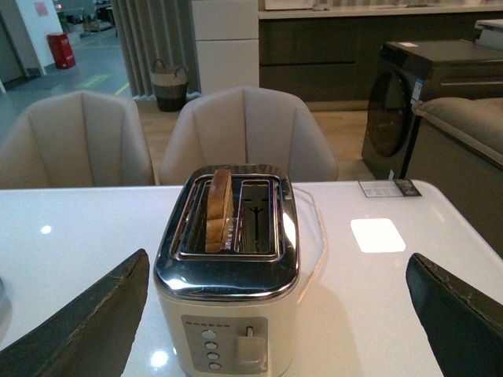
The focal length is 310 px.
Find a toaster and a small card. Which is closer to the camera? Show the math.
Toaster: at (229, 298), depth ≈ 28.4 cm
Small card: at (397, 188), depth ≈ 76.4 cm
Depths: 28.4 < 76.4
Closer: toaster
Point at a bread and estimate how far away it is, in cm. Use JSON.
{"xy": [218, 212], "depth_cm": 34.7}
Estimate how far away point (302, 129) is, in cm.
89.3
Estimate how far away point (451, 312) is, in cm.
8.0
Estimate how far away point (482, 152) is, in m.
1.186
